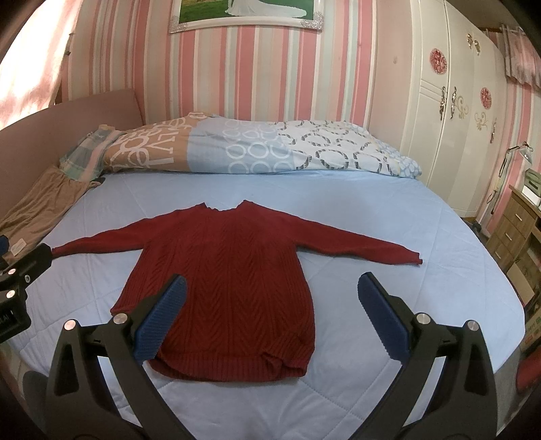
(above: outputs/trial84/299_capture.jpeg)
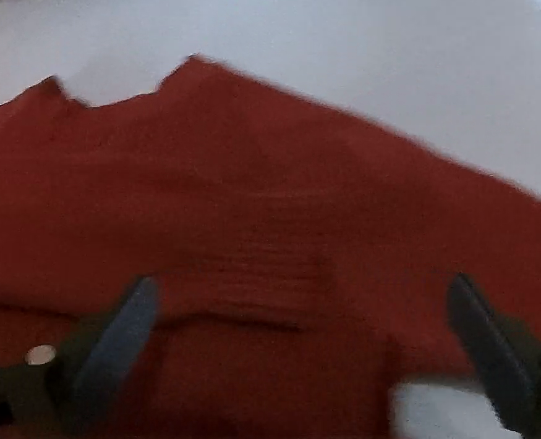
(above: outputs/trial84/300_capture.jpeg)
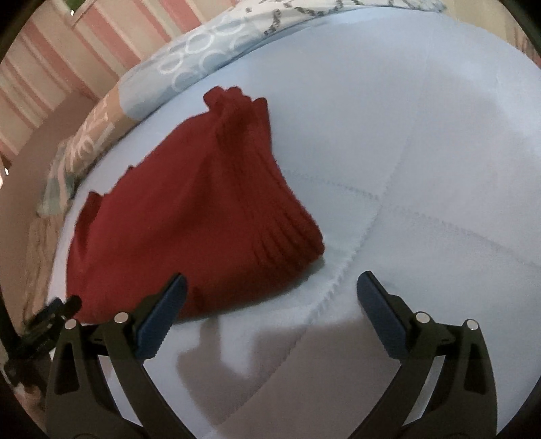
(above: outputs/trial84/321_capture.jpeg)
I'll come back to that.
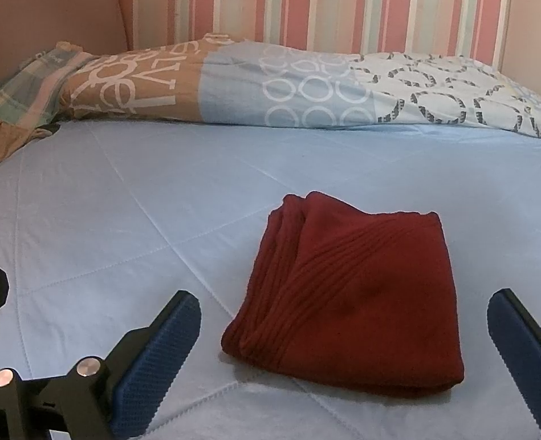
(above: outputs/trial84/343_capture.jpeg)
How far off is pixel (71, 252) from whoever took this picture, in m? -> 0.48 m.
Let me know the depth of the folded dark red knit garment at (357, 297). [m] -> 0.33 m.
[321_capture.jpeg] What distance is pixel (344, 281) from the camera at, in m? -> 0.12 m.
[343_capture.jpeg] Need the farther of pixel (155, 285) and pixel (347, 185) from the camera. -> Pixel (347, 185).
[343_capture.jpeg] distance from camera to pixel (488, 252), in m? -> 0.45 m.
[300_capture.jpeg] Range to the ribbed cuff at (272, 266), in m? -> 0.18 m.
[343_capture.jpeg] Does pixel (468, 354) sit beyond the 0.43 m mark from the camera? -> No.
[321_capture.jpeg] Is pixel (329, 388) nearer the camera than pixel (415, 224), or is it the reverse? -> Pixel (329, 388).
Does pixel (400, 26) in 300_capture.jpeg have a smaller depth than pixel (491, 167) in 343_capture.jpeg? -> Yes.
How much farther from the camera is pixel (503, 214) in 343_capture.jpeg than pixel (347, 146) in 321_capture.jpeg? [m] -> 0.37 m.
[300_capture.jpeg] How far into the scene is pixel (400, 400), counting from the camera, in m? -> 0.15 m.
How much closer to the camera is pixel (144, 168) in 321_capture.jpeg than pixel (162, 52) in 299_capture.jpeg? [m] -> 1.01 m.
